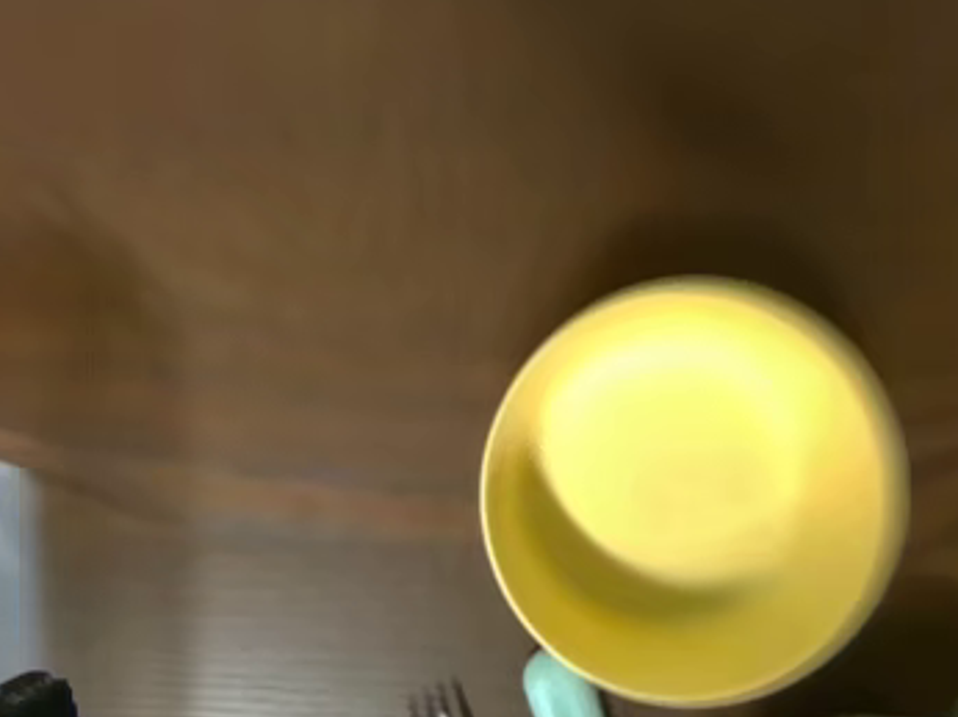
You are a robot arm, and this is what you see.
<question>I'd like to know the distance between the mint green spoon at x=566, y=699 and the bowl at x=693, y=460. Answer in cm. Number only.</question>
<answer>8.8</answer>
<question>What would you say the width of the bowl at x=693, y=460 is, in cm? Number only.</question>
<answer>12.0</answer>
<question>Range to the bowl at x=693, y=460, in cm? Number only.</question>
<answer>29.6</answer>
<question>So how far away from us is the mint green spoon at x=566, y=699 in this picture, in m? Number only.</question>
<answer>0.290</answer>
